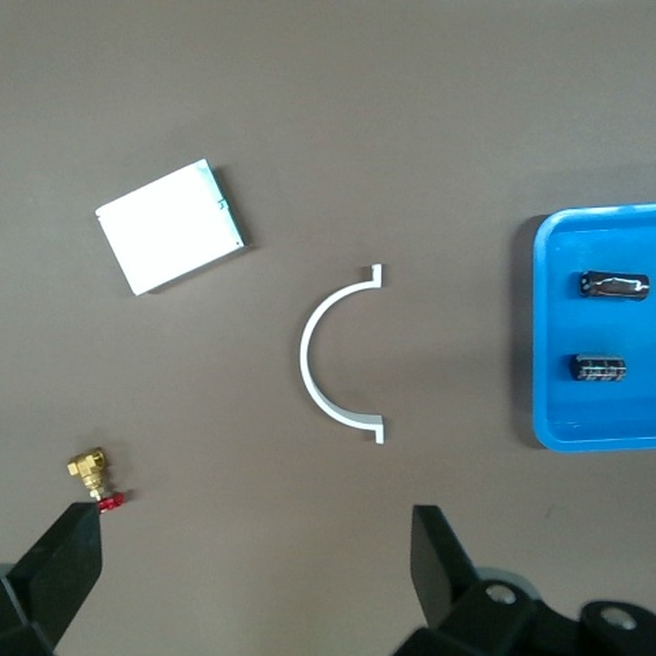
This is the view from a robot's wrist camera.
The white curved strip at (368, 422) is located 444 millimeters from the end effector's fingertips.
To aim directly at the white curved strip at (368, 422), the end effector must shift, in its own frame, down.
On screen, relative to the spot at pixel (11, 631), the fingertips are higher.
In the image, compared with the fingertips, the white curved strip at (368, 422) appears higher.
